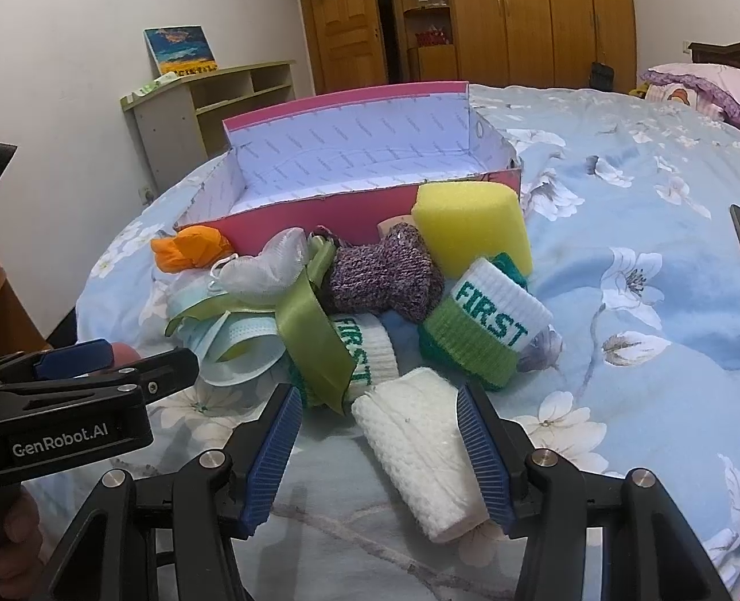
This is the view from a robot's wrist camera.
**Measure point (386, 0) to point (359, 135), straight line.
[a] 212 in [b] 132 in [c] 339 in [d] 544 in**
[b]

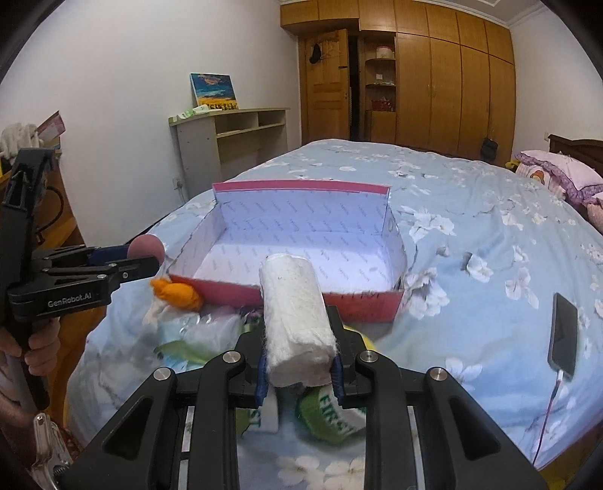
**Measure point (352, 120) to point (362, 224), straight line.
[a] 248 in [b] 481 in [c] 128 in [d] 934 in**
[c]

